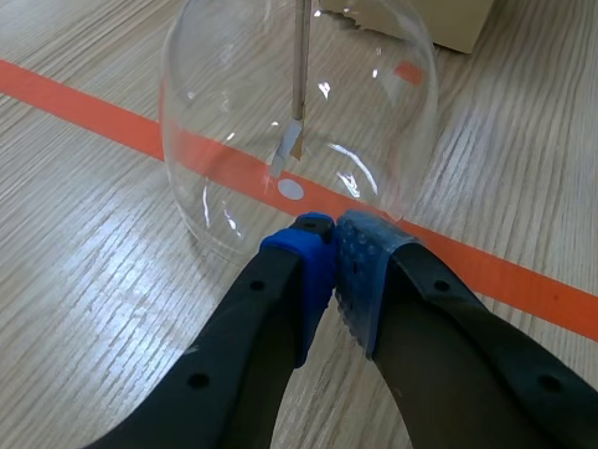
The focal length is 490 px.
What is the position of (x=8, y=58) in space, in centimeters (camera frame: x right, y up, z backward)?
(-15.6, 8.9, -25.6)

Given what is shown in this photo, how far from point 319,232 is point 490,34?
25.1 centimetres

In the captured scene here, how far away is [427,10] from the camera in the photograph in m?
0.27

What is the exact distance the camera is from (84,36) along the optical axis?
0.893 feet

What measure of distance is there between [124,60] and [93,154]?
0.07 m

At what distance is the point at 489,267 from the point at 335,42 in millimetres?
113

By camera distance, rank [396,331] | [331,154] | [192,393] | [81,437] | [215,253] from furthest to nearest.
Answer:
1. [331,154]
2. [215,253]
3. [81,437]
4. [396,331]
5. [192,393]

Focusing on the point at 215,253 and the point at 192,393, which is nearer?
the point at 192,393

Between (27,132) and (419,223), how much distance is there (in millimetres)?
183

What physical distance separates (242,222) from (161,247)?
0.108 ft

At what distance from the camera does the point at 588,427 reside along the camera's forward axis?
0.191 ft

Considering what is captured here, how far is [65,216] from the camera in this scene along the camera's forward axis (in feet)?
0.64

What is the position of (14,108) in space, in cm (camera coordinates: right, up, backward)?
(-13.8, 5.6, -23.3)

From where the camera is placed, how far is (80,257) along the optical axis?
18.5cm

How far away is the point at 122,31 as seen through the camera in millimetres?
277

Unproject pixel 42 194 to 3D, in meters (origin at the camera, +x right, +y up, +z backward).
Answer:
(-0.107, 0.013, -0.203)

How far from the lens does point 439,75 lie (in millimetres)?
272

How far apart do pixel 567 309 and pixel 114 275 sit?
171 mm

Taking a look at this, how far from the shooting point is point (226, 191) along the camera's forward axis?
203mm

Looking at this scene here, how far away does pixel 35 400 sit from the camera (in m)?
0.15

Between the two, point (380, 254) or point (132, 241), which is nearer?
point (380, 254)

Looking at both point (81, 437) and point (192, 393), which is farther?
point (81, 437)

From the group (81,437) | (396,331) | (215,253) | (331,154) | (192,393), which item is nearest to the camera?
(192,393)
